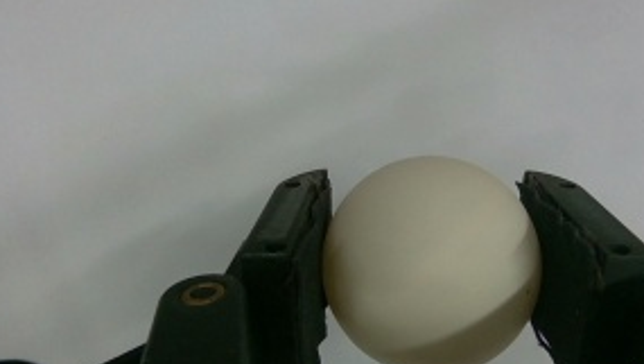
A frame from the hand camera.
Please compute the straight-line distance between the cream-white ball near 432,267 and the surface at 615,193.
about 14.0 cm
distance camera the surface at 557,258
about 8.0 cm
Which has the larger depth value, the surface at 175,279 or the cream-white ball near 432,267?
the surface at 175,279
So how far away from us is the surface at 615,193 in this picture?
about 18.0 cm
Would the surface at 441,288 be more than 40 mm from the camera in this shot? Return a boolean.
true
